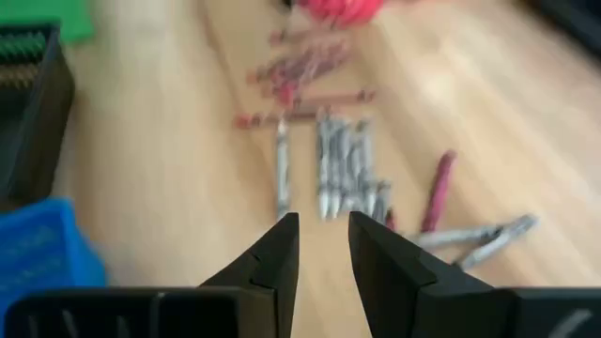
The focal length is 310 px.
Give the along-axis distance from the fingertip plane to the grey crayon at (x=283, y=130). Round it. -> 6 inches
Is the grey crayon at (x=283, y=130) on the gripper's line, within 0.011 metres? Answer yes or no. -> no
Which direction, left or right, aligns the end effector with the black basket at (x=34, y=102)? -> left
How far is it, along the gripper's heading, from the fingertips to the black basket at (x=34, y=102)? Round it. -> 4 inches
